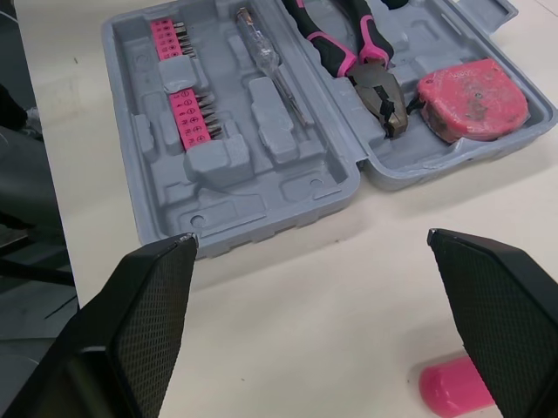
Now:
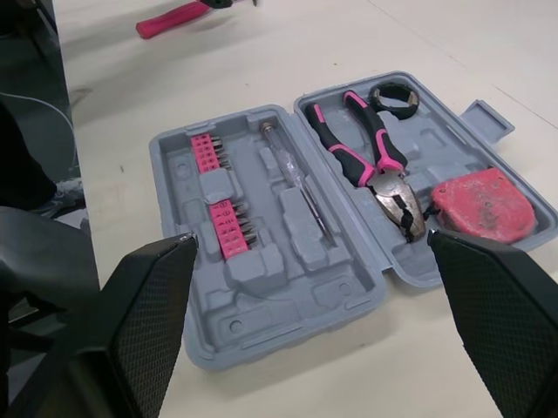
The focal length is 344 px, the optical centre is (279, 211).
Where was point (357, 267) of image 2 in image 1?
[330, 160]
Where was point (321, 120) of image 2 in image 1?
[300, 5]
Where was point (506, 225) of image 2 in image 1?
[496, 117]
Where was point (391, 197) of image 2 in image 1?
[373, 88]
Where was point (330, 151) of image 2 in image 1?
[309, 39]
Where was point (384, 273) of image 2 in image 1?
[359, 166]
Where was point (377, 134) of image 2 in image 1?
[361, 20]
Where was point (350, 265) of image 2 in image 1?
[324, 159]
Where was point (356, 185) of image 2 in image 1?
[334, 75]
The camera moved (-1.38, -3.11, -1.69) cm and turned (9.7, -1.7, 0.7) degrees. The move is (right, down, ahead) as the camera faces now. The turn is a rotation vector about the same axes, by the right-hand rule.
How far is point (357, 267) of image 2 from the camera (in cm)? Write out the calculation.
In image 1: (330, 160)
Lens distortion: small
With the camera's turn undone = (330, 160) rotated by (-9.7, 1.7, -0.7) degrees = (340, 218)
Shift in y = 218 - 267 = -49 px
Pixels from centre = 218 - 211 = 7 px
Depth = (focal length × move down - pixels from centre × move ahead) / shift = (344 × (-3.11) - 7 × (-1.69)) / (-49) = (-1069.84 - (-11.83)) / (-49) = -1058.01 / (-49) = 21.6 cm
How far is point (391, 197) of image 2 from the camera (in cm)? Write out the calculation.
In image 1: (373, 88)
Lens distortion: small
With the camera's turn undone = (373, 88) rotated by (-9.7, 1.7, -0.7) degrees = (379, 149)
Shift in y = 149 - 197 = -48 px
Pixels from centre = 149 - 211 = -62 px
Depth = (focal length × move down - pixels from centre × move ahead) / shift = (344 × (-3.11) - (-62) × (-1.69)) / (-48) = (-1069.84 - 104.78) / (-48) = -1174.62 / (-48) = 24.5 cm
